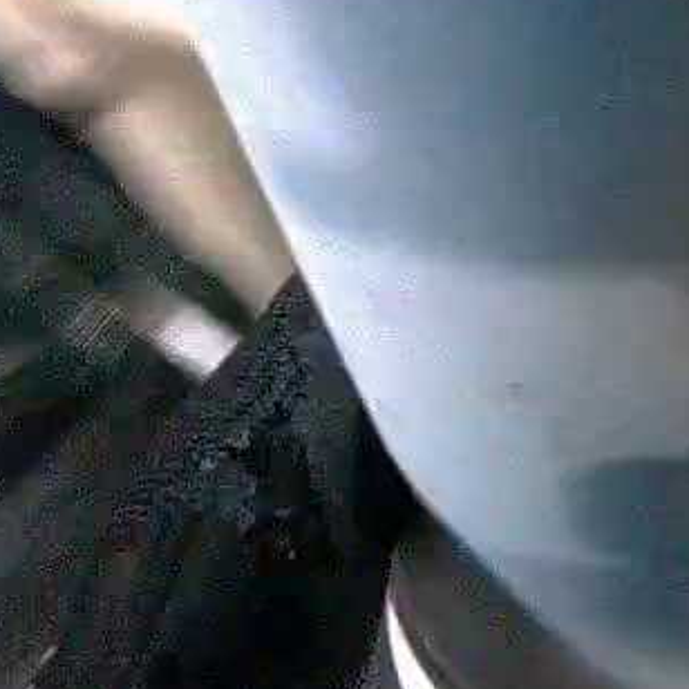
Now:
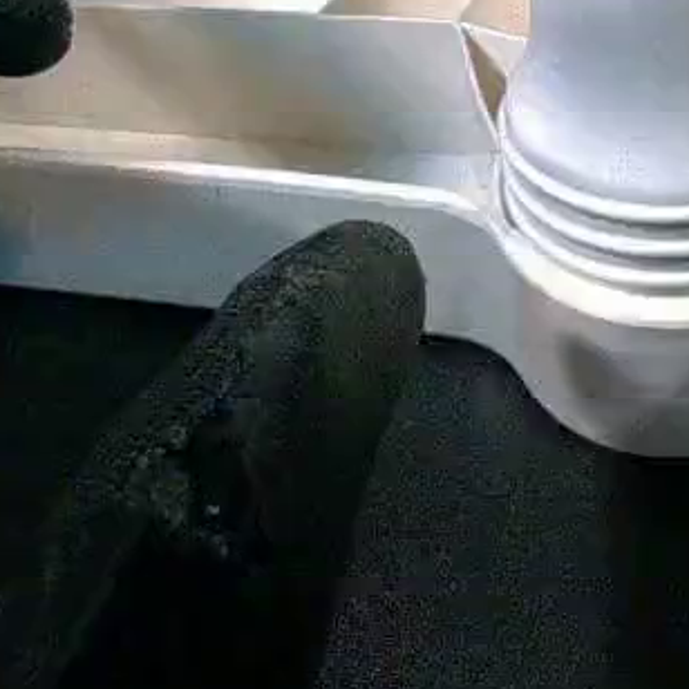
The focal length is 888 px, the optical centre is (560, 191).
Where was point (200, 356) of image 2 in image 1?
on the gripper
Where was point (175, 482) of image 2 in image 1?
on the gripper
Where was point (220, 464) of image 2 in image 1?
on the gripper
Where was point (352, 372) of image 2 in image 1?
on the gripper
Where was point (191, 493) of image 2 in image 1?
on the gripper
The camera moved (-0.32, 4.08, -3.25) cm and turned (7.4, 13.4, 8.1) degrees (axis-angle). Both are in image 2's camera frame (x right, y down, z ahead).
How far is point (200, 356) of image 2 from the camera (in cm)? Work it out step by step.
In image 1: it moves with the camera, so can't triangulate
Estimated depth ≈ 7.8 cm
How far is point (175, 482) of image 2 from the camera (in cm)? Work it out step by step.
In image 1: it moves with the camera, so can't triangulate
Estimated depth ≈ 6.5 cm
